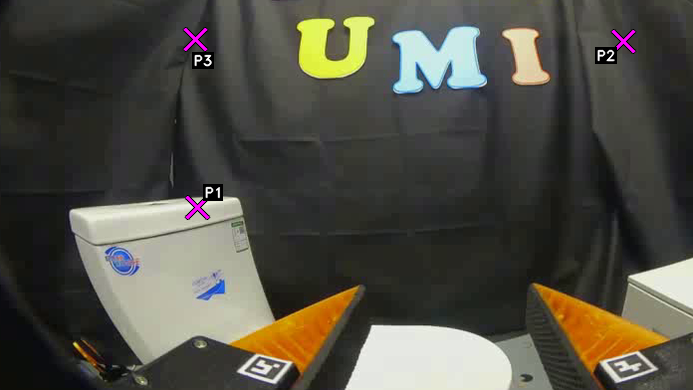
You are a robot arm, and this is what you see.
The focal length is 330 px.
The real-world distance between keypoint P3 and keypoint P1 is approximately fifty-two inches.
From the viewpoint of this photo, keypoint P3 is fifty-three inches away.
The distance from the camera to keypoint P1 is twenty-one inches.
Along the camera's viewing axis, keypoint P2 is thirty inches out.
